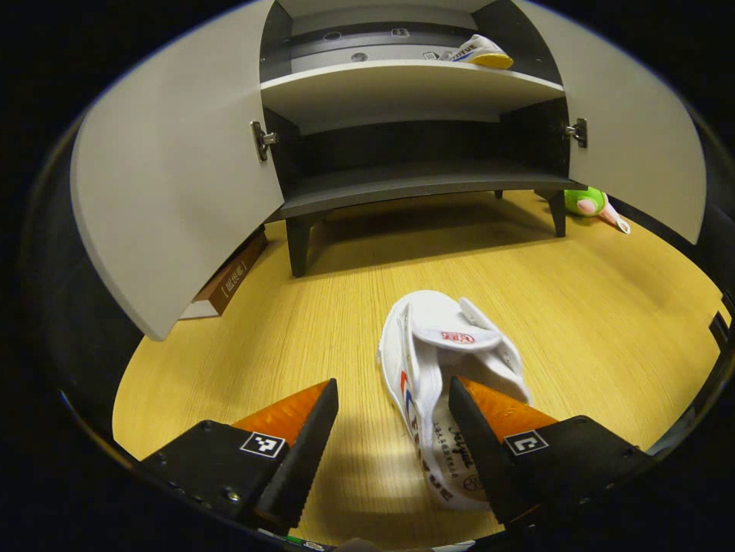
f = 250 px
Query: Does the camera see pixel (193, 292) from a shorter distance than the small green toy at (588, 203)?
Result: yes
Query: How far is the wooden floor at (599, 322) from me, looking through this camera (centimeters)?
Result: 17.0
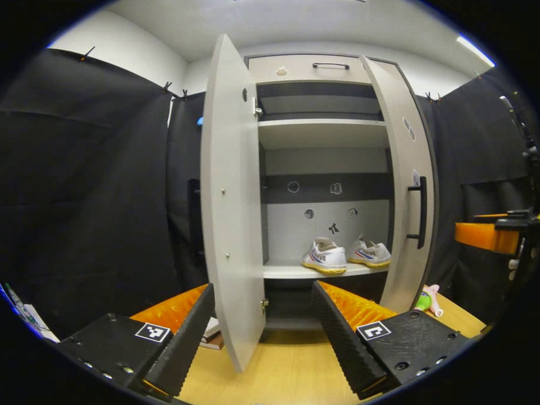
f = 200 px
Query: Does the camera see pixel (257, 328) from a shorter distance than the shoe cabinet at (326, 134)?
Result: yes
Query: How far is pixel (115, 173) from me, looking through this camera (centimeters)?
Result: 71.4
